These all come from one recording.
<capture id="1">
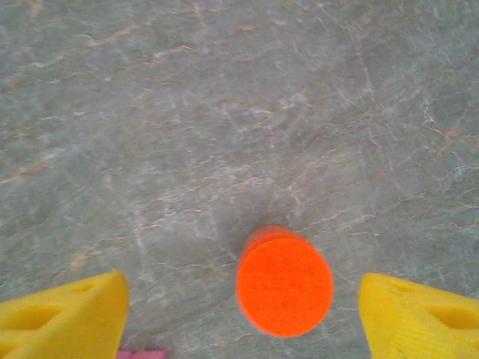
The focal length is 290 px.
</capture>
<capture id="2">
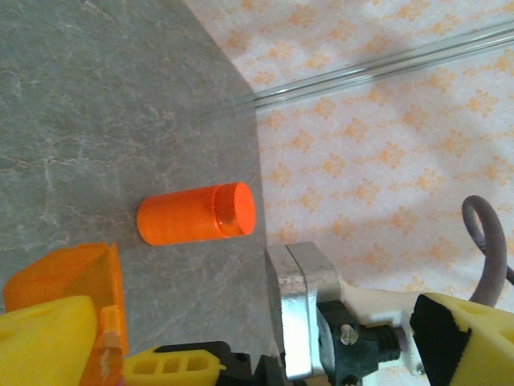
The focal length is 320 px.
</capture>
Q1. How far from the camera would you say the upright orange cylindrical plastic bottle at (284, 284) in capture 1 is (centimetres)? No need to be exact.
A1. 15cm.

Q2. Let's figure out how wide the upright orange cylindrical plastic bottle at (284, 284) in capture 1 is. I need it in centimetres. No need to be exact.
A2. 5cm.

